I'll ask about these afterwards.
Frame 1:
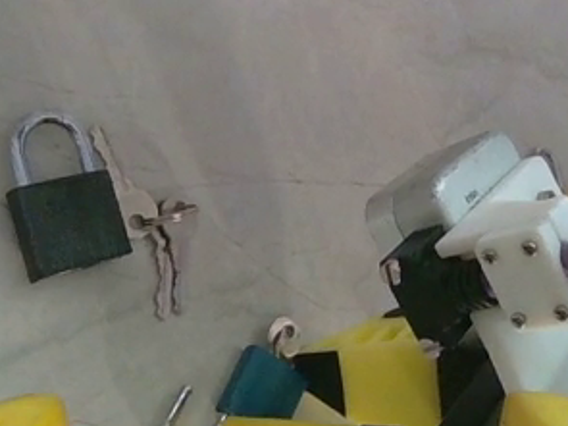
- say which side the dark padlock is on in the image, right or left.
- Left.
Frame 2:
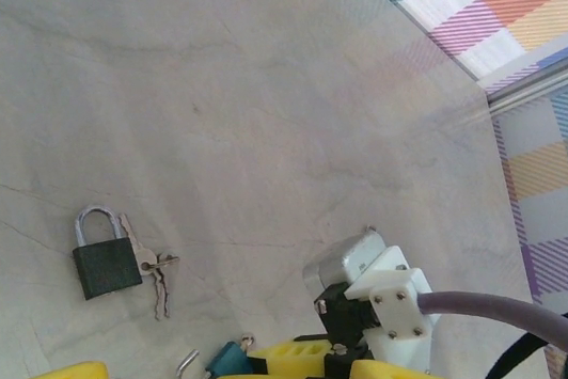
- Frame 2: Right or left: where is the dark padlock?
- Left.
